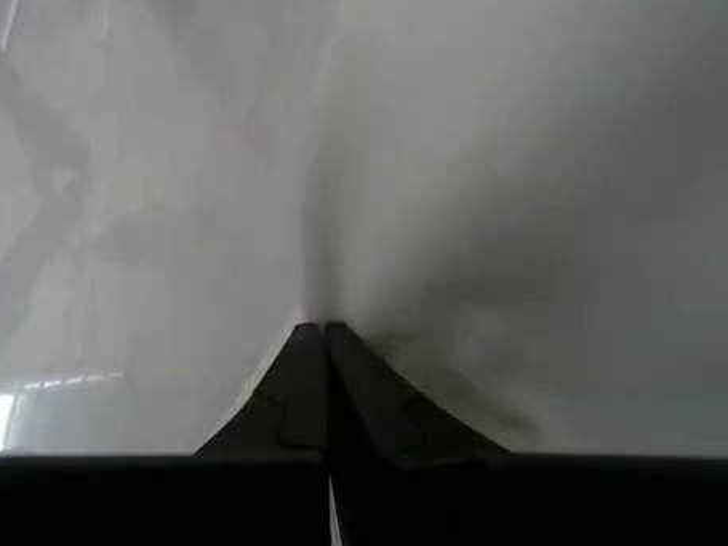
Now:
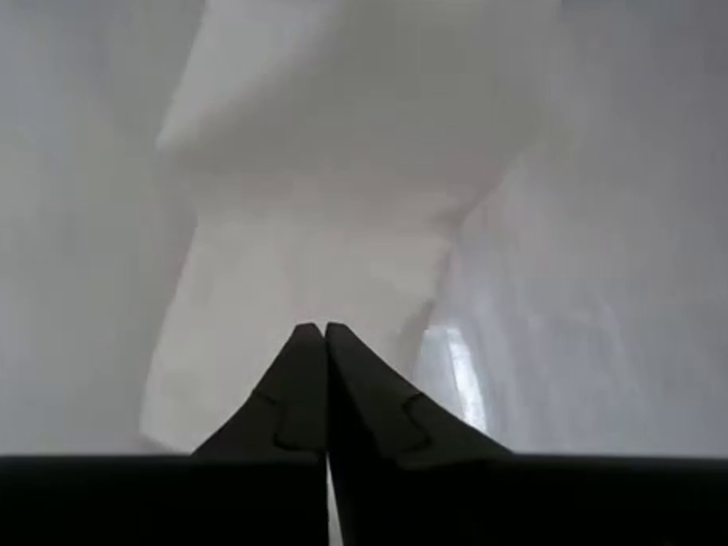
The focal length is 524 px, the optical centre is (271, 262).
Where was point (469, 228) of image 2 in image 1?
out of view
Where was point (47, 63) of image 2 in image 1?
[5, 30]
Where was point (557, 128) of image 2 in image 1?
out of view
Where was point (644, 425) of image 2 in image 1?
out of view
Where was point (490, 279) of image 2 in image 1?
out of view
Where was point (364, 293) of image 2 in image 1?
out of view
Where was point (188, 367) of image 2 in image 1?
out of view
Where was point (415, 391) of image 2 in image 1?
on the gripper
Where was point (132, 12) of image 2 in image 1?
out of view
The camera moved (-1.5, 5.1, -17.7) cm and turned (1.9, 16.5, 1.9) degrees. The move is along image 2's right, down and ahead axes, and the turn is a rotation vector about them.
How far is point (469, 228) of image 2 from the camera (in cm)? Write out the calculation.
Match in image 1: out of view, so can't triangulate
Depth by eye ≈ 27.3 cm
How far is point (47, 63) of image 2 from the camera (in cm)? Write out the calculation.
Match in image 1: (5, 30)
Lens distortion: small
With the camera's turn undone = (5, 30) rotated by (-1.9, -16.5, -1.9) degrees = (-228, 14)
Shift in x = -228 − 47 = -275 px
Pixels from centre = -228 − 271 = -499 px
Depth = (focal length × move right − pixels from centre × move ahead) ÷ shift = (524 × (-1.5) − (-499) × (-17.7)) ÷ (-275) = (-786 − 8832.3) ÷ (-275) = -9618.3 ÷ (-275) = 35.0 cm
